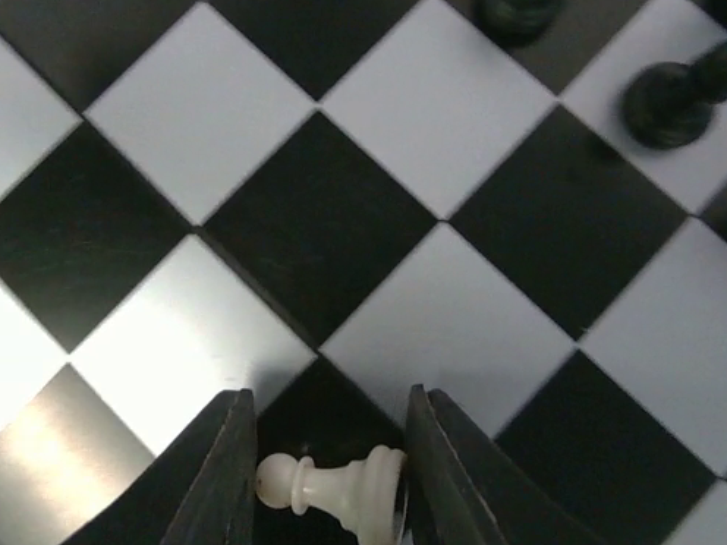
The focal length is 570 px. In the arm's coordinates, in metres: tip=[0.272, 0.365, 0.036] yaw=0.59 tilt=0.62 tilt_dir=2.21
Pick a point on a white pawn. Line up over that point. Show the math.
White pawn: at (358, 492)
Going straight down, the gripper lands at: (331, 420)
Error right in the picture ~ 0.005 m
Error up in the picture ~ -0.009 m
Picture right, in the arm's axes = (cos(yaw), sin(yaw)) = (cos(0.59), sin(0.59)) = (0.831, 0.556)
Picture up, in the arm's axes = (-sin(yaw), cos(yaw)) = (-0.556, 0.831)
Move = error right * picture right + error up * picture up = 0.005 * (0.831, 0.556) + (-0.009) * (-0.556, 0.831) = (0.009, -0.005) m
Goal = tip + move = (0.272, 0.365) + (0.009, -0.005) = (0.281, 0.360) m
Length of the move = sqrt(0.009**2 + (-0.005)**2) = 0.010 m
Lined up before moving (within 0.02 m)? 0.010 < 0.02, so yes
